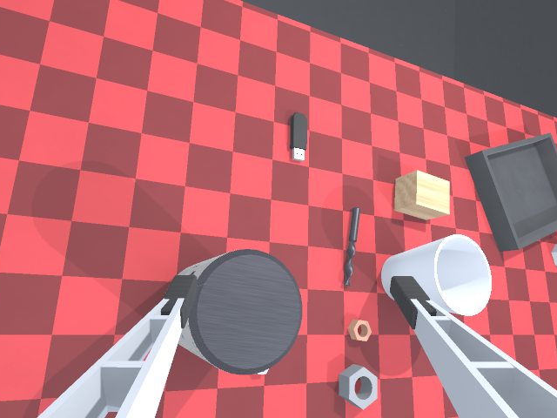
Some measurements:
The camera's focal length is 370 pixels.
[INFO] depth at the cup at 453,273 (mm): 386
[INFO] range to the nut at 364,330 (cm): 37.6
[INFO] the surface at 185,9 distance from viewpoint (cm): 37.3
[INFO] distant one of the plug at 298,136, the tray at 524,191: tray
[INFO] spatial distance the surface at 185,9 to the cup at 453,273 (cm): 38.6
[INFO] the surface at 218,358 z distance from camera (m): 0.207
